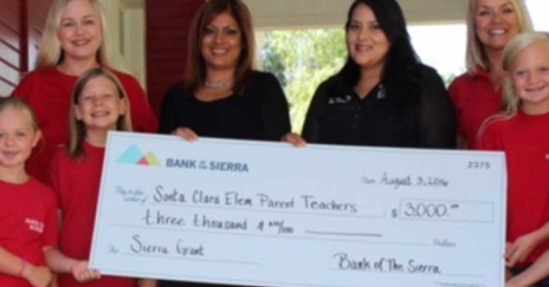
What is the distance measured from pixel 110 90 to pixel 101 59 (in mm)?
329

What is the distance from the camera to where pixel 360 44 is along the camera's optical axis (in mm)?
3251

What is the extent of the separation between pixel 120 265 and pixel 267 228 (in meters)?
0.49

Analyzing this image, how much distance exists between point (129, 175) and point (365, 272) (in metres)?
0.84

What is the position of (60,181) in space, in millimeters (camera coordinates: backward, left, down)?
(-3374, 695, 123)

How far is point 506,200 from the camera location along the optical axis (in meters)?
3.21

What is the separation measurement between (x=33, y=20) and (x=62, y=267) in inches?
131

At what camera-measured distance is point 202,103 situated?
11.6ft

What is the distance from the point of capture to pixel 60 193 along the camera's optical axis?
3377 millimetres

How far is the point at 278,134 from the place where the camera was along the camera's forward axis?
347cm

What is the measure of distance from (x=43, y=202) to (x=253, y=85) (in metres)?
0.80

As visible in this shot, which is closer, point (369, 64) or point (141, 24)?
point (369, 64)

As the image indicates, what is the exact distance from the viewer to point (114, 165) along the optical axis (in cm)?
339

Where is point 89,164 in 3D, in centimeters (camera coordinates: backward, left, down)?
(-342, 61, 7)

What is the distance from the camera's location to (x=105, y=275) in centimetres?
333

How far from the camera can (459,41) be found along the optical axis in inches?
491

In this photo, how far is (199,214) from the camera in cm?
342

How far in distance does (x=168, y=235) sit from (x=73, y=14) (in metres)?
0.86

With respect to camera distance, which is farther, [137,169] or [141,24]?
[141,24]

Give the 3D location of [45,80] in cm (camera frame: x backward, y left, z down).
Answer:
(-361, 80, -22)
